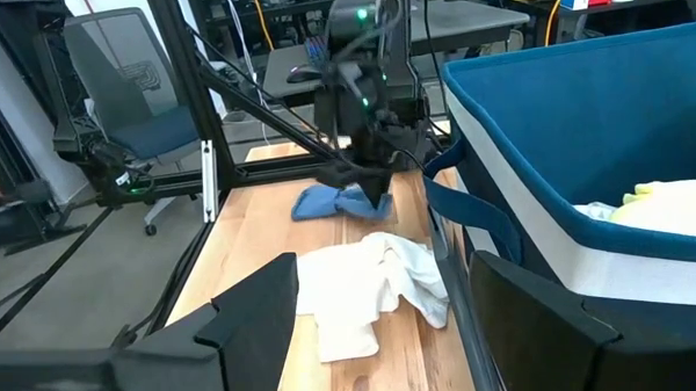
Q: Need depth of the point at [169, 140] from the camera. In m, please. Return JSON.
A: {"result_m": 2.607}
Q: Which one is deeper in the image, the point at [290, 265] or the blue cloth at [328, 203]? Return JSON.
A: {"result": "blue cloth at [328, 203]"}
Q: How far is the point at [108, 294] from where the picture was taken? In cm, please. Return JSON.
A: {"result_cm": 215.6}
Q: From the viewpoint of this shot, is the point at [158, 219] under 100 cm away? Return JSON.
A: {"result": false}
